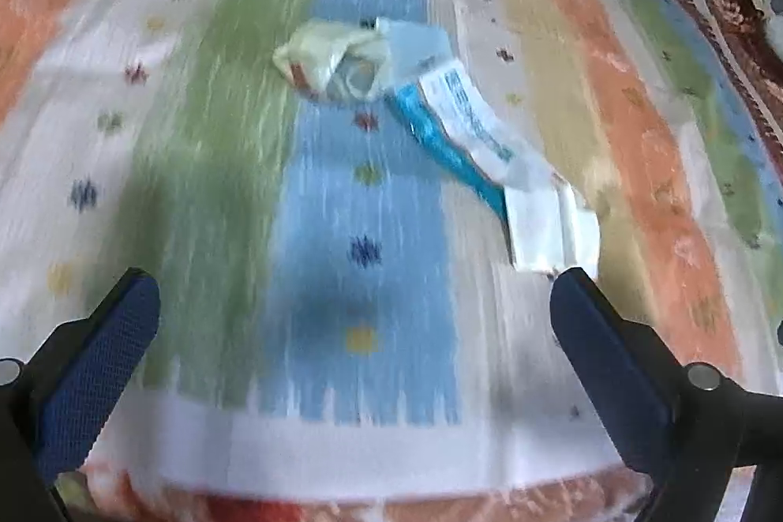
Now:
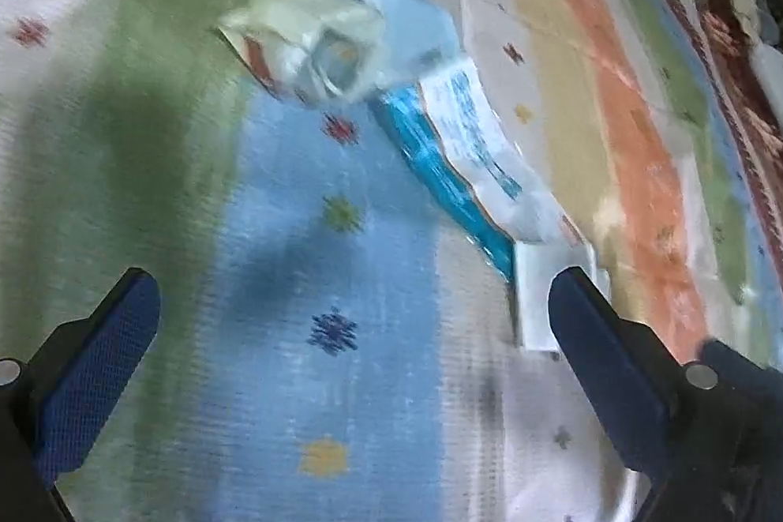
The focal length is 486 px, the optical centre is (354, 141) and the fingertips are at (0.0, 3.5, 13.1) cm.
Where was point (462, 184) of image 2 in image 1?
[460, 152]
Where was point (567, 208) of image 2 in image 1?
[557, 168]
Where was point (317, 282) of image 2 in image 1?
[352, 219]
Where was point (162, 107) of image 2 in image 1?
[236, 115]
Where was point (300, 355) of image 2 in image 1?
[341, 268]
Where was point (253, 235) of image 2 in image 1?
[305, 189]
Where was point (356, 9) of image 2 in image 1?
[366, 33]
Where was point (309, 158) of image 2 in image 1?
[342, 139]
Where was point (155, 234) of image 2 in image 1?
[237, 193]
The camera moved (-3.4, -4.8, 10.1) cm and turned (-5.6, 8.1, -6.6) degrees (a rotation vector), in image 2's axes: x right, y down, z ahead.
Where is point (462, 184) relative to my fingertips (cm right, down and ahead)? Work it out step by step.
Same point in image 1: (460, 152)
Lens distortion: small
Corrected for the turn = (460, 152) rotated by (5.6, -8.1, 6.6) degrees = (391, 113)
Parallax in x = 391 − 462 = -71 px
Pixels from centre = 391 − 354 = 37 px
Depth = (focal length × move right − pixels from centre × move ahead) / parallax = (486 × (-3.4) − 37 × 10.1) / (-71) = (-1652.4 − 373.7) / (-71) = -2026.1 / (-71) = 28.5 cm
Right of the camera ≈ 6.5 cm
Down from the camera ≈ 2.6 cm
From the fingertips = (right, down, depth) − fingertips = (6.5, 2.6, 28.5) − (0.0, 3.5, 13.1) = (6.5, -0.9, 15.4) cm
Would the fingertips close on that exact spot? no
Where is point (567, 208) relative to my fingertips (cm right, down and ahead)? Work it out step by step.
Same point in image 1: (557, 168)
Lens distortion: significant, but it mostly cancels in the depth
Corrected for the turn = (557, 168) rotated by (5.6, -8.1, 6.6) degrees = (478, 139)
Parallax in x = 478 − 567 = -89 px
Pixels from centre = 478 − 354 = 124 px
Depth = (focal length × move right − pixels from centre × move ahead) / parallax = (486 × (-3.4) − 124 × 10.1) / (-89) = (-1652.4 − 1252.4) / (-89) = -2904.8 / (-89) = 32.6 cm
Right of the camera ≈ 15.4 cm
Down from the camera ≈ 4.9 cm
From the fingertips = (right, down, depth) − fingertips = (15.4, 4.9, 32.6) − (0.0, 3.5, 13.1) = (15.4, 1.4, 19.5) cm
Would the fingertips close on that exact spot? no
